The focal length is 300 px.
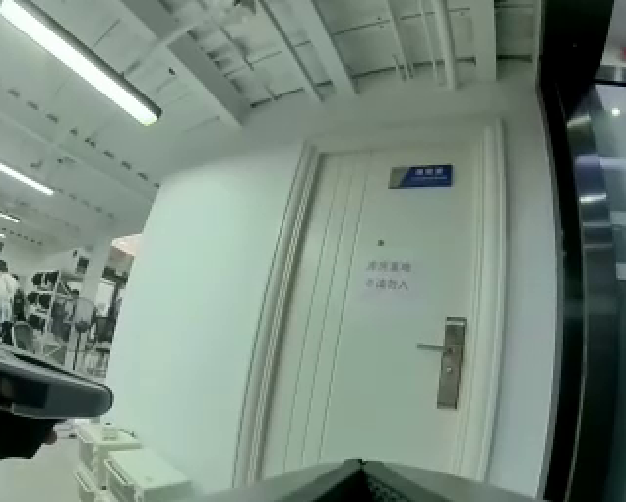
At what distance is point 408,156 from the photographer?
4.872 ft

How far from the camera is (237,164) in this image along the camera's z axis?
2086 mm

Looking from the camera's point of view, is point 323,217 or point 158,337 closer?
point 323,217

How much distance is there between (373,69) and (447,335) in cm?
178.5

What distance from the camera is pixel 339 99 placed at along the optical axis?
6.376ft

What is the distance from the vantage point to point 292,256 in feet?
4.89

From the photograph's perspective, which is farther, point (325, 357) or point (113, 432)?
point (113, 432)

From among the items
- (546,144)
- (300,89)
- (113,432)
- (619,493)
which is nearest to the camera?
(619,493)

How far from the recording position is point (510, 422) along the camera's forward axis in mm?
735

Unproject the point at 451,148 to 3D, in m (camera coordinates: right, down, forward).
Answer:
(0.664, -0.534, 1.392)

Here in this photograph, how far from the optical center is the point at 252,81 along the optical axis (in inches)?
87.64

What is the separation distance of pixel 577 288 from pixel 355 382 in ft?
2.94

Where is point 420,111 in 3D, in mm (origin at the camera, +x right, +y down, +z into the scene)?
(562, -797, 1575)

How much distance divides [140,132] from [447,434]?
3.46 m

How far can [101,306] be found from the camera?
3654 mm

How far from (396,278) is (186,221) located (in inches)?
60.38

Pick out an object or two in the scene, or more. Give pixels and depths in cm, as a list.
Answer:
- lock (453, 363): 94.0 cm

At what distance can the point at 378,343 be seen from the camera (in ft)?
3.66
